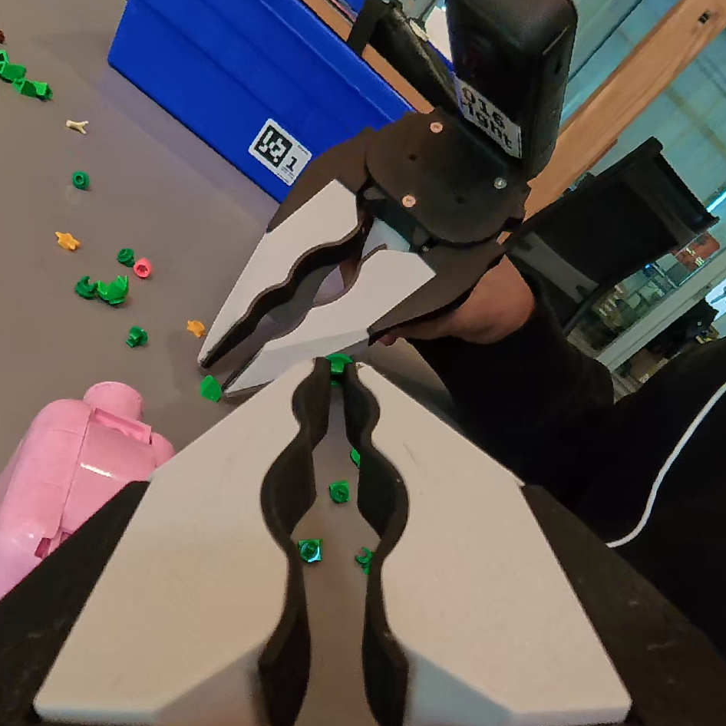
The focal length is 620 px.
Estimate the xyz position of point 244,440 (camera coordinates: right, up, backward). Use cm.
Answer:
(-2.1, -1.4, -10.4)

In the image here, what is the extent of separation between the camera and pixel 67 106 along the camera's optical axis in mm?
372

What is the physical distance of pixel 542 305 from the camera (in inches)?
14.37

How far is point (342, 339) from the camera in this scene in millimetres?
259

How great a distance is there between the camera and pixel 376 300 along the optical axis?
0.265 m

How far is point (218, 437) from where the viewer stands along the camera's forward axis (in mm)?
104

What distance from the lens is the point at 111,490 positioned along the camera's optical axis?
0.419 ft

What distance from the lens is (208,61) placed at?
1.497 feet

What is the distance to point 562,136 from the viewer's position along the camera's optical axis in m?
2.713

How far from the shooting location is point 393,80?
5.278ft
